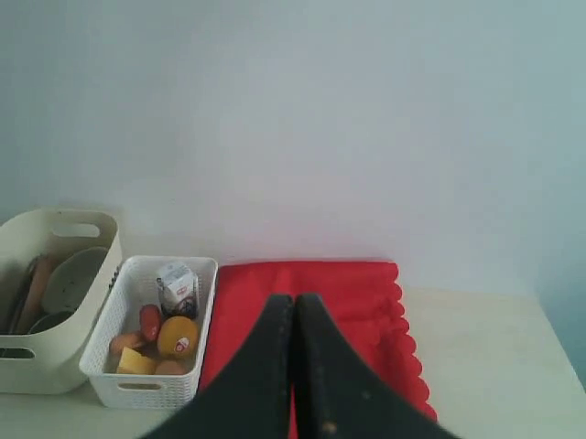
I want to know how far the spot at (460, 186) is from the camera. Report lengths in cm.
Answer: approx. 67.8 cm
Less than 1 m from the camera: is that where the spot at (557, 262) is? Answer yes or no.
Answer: yes
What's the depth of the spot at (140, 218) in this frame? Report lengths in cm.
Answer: approx. 76.8 cm
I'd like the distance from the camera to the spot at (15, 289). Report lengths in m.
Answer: approx. 0.709 m
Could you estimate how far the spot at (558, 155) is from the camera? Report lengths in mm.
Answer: approx. 637 mm
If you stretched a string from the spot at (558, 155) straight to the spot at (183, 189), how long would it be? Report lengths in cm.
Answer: approx. 55.4 cm
